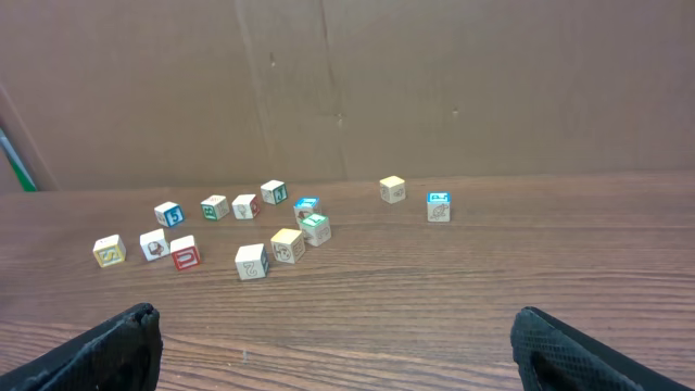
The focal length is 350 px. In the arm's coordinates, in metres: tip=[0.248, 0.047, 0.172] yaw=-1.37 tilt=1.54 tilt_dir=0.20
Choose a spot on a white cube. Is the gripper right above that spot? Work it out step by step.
White cube: pixel (252, 256)
Going straight down, the gripper lands: below the image
Error right in the image ≈ -0.131 m
Error up in the image ≈ 0.270 m
Image right, in the arm's axes = (cos(yaw), sin(yaw)) = (cos(-1.37), sin(-1.37)) = (0.199, -0.980)
Image up, in the arm's axes = (-sin(yaw), cos(yaw)) = (0.980, 0.199)
Move = error right * image right + error up * image up = -0.131 * (0.199, -0.980) + 0.270 * (0.980, 0.199) = (0.239, 0.182) m
Target = tip + move = (0.248, 0.047) + (0.239, 0.182) = (0.487, 0.229) m
Distance to move = sqrt(0.239^2 + 0.182^2) = 0.300 m
Lined up (within 0.02 m)? 0.300 >= 0.02, so no
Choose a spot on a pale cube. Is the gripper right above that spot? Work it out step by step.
Pale cube: pixel (288, 239)
Going straight down, the gripper lands: below the image
Error right in the image ≈ -0.092 m
Error up in the image ≈ 0.299 m
Image right, in the arm's axes = (cos(yaw), sin(yaw)) = (cos(-1.37), sin(-1.37)) = (0.199, -0.980)
Image up, in the arm's axes = (-sin(yaw), cos(yaw)) = (0.980, 0.199)
Move = error right * image right + error up * image up = -0.092 * (0.199, -0.980) + 0.299 * (0.980, 0.199) = (0.275, 0.150) m
Target = tip + move = (0.248, 0.047) + (0.275, 0.150) = (0.523, 0.197) m
Distance to move = sqrt(0.275^2 + 0.150^2) = 0.313 m
Lined up (within 0.02 m)? 0.313 >= 0.02, so no
